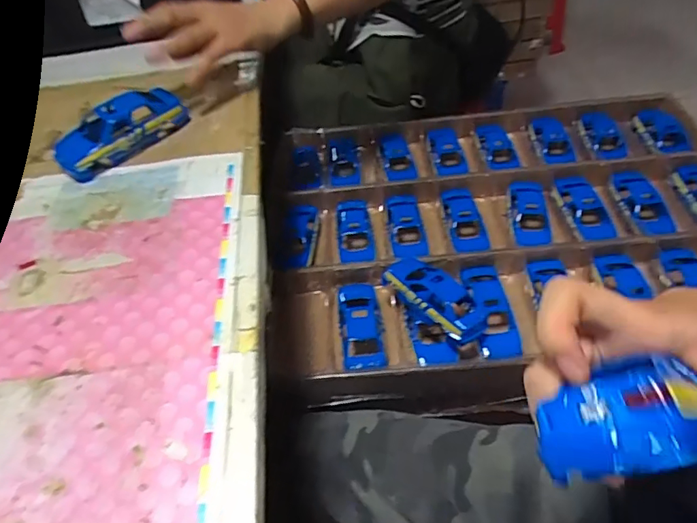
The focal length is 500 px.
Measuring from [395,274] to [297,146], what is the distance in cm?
34.6

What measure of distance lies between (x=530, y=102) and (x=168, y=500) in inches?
62.17

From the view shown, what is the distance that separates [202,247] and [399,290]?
0.246 metres

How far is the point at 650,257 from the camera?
2.012ft

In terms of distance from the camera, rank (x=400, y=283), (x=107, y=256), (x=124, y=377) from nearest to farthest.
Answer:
(x=124, y=377), (x=107, y=256), (x=400, y=283)

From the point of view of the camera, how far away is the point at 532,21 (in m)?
1.201

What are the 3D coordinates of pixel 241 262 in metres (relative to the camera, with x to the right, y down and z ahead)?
(-0.082, 0.001, 0.381)

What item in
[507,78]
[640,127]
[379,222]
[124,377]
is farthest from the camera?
[507,78]

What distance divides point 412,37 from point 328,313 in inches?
20.63

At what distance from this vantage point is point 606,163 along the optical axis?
0.700 m

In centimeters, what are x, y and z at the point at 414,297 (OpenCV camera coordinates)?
(7.4, 4.0, 55.0)

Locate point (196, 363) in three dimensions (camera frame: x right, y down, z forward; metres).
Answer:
(-0.100, 0.067, 0.326)

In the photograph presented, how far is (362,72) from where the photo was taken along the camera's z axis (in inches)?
35.52

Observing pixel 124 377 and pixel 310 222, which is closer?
pixel 124 377

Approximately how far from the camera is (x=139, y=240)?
1.322 feet

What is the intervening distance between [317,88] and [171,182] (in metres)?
0.553

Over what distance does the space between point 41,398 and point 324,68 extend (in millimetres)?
777

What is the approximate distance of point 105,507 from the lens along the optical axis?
0.272 m

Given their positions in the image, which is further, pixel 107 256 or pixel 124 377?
pixel 107 256

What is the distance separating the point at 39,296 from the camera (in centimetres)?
37.3

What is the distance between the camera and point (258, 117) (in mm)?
512

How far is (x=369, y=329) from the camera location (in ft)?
1.842

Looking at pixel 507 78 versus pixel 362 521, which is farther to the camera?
pixel 507 78
